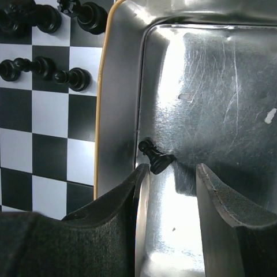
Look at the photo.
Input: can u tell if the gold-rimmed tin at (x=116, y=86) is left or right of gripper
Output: left
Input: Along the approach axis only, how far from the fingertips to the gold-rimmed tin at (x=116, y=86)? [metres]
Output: 0.036
